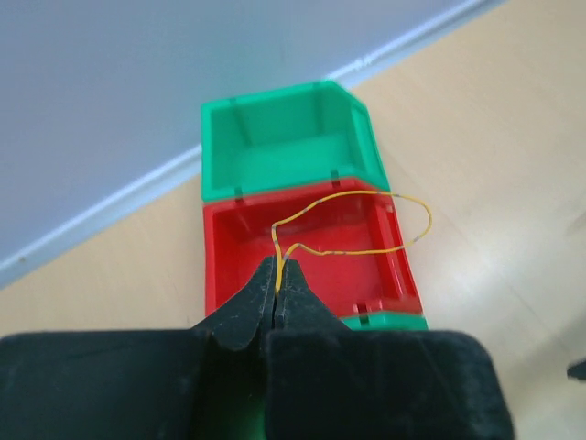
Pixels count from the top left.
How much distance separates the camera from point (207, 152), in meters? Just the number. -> 0.348
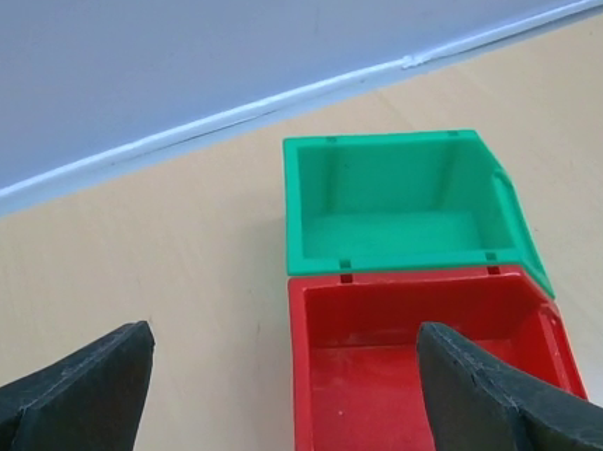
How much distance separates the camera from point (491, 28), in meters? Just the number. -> 0.631
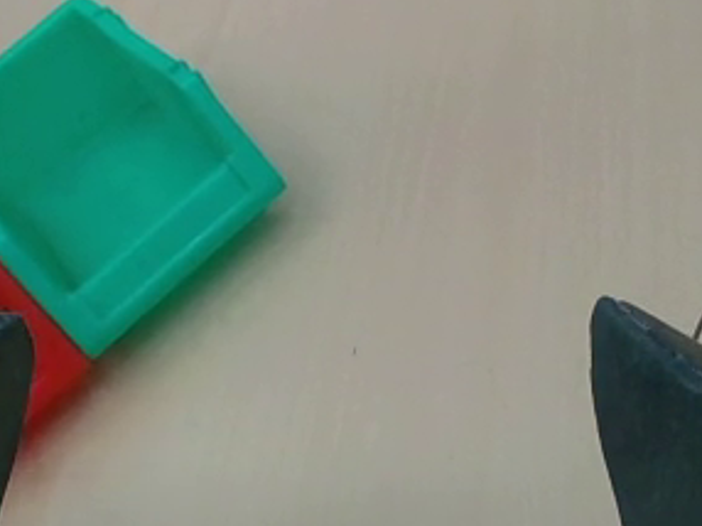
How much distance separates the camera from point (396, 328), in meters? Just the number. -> 0.413
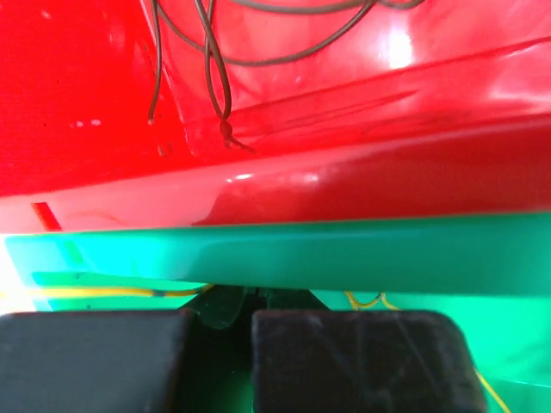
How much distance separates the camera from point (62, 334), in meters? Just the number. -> 0.033
